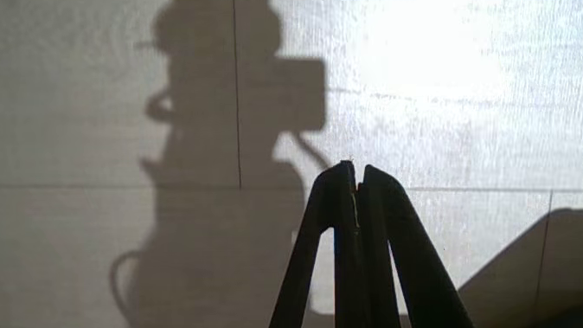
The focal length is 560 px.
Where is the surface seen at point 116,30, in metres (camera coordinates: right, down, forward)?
(-0.151, -0.115, 0.503)

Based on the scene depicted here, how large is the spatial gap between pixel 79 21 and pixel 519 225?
438 millimetres

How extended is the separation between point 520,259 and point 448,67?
19.6cm

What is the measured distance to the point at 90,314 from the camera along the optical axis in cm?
57.0

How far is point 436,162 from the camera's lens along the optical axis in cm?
51.4

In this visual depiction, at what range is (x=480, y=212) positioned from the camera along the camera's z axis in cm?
52.2

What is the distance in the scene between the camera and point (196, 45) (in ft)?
1.649

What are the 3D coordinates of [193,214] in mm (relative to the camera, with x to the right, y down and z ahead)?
(-93, 48, 538)

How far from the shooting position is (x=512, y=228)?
0.524 m

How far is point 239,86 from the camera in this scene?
50.8cm

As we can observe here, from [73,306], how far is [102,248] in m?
0.074

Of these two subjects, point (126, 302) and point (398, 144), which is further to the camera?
point (126, 302)

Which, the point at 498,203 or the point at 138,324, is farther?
the point at 138,324

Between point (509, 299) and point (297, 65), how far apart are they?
0.304m

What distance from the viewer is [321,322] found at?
0.551 m

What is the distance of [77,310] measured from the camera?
1.869ft

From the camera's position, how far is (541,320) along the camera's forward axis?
0.542m

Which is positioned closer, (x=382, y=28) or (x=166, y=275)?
(x=382, y=28)

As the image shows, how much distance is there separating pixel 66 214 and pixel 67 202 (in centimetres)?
1.3

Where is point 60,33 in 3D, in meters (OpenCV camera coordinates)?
(-0.200, -0.113, 0.506)

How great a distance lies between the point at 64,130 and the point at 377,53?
292 mm
